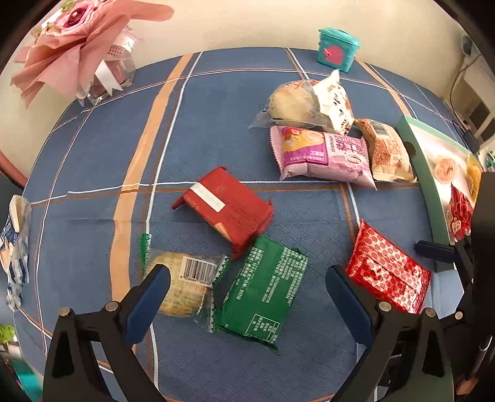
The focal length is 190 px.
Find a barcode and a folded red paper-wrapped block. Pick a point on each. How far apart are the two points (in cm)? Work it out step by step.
Barcode: pixel (199, 270), depth ≈ 13.0 cm
Folded red paper-wrapped block: pixel (225, 210), depth ≈ 14.2 cm
Gap in the image plane ≈ 4.7 cm
Depth gap = 14.2 − 13.0 = 1.2 cm
Total distance = √(gap in the image plane² + depth gap²) = √(4.7² + 1.2²) = 4.9 cm
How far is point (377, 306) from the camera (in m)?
0.062
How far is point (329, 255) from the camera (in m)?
0.149
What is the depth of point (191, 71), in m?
0.269
